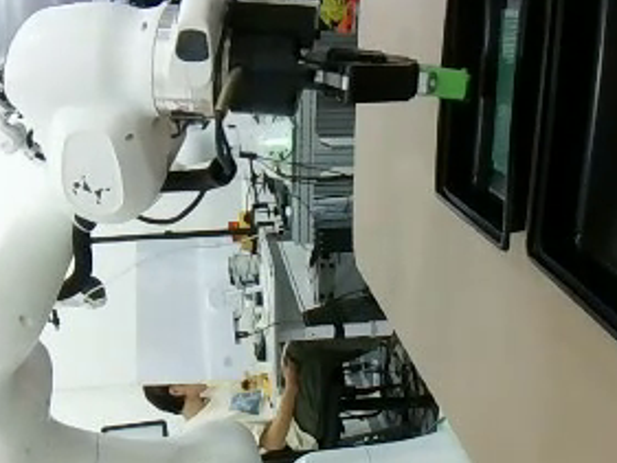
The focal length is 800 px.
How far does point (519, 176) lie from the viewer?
1.645ft

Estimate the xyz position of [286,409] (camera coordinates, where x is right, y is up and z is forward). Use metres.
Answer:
(-0.085, -0.637, 2.812)

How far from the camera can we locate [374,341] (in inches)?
109.42

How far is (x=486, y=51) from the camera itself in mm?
576

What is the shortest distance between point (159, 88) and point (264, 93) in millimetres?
80

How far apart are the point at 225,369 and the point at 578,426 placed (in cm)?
224.3

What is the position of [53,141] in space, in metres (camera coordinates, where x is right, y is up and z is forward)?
(-0.190, 0.069, 0.572)

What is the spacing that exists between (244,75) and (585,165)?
0.852 feet

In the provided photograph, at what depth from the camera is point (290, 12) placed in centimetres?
57.6

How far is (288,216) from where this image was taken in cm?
278.7

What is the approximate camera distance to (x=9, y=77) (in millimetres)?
583

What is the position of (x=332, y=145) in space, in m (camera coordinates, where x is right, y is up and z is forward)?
(0.078, 0.288, 2.652)

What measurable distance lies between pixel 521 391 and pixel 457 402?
0.481 feet

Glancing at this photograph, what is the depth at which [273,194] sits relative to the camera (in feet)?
9.627

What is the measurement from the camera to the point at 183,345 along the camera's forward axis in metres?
2.671

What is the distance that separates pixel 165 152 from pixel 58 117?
8.7 cm

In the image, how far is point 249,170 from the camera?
9.582ft
